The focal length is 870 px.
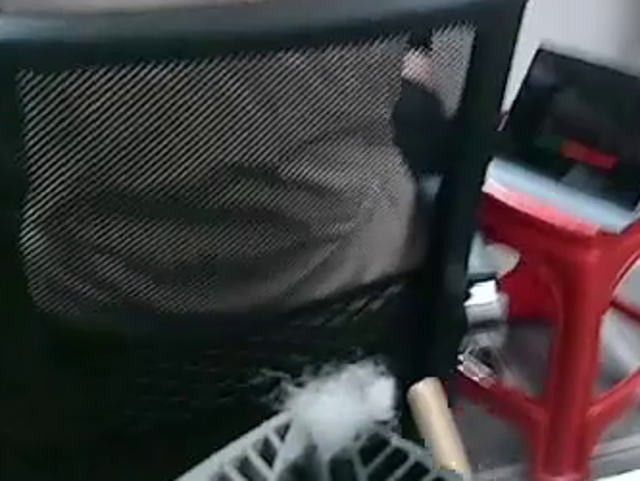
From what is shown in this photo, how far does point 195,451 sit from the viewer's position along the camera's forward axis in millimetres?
665

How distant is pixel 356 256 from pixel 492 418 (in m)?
0.98

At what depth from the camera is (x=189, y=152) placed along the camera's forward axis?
56.3cm

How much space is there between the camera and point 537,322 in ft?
5.57

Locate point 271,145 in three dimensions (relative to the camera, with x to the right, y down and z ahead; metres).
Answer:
(-0.031, -0.063, 0.574)

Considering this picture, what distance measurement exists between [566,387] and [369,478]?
1.30 meters

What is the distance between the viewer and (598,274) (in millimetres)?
1249

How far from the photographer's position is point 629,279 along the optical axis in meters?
1.79

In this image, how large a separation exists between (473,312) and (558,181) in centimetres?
64.4

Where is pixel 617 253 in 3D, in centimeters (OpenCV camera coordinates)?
(44.1, 1.8, 126.2)

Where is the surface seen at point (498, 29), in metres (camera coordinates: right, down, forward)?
(0.113, -0.133, 0.545)

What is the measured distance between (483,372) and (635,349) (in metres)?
0.41

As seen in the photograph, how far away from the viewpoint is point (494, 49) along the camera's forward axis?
559 millimetres

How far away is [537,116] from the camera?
138.8 centimetres

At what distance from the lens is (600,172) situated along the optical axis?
131.6 centimetres

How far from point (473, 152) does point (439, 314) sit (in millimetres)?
153

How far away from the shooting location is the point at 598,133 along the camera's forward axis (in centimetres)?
131.8
